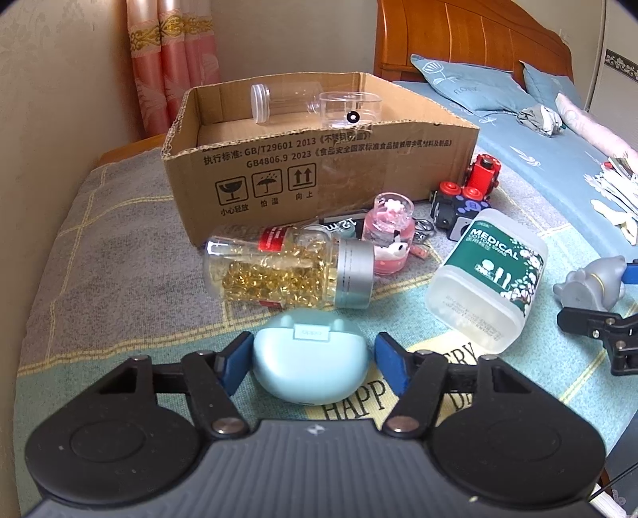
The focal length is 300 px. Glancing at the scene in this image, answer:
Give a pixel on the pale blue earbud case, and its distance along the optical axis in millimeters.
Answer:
(310, 360), 128 millimeters

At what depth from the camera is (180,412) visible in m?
0.129

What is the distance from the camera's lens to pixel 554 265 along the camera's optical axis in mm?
209

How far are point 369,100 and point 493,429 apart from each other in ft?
1.142

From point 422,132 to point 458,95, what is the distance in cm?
102.4

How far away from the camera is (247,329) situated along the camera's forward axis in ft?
0.552

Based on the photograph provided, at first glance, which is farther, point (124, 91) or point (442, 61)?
point (442, 61)

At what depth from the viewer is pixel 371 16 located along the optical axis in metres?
1.002

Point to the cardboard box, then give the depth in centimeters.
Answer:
(319, 175), 20.0 centimeters

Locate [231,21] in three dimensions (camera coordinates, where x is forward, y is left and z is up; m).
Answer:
(0.879, 0.354, 1.023)

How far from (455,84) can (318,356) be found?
4.110 feet

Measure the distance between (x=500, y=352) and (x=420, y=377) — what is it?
10.3cm

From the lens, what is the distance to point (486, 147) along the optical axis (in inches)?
27.44

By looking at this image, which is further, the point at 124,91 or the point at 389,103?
the point at 124,91

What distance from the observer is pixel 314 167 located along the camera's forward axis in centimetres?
19.4

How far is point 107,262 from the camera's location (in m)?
0.199

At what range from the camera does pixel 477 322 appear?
150 millimetres

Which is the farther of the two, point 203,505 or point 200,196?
point 200,196

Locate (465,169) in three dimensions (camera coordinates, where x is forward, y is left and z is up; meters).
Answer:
(0.236, -0.136, 0.090)
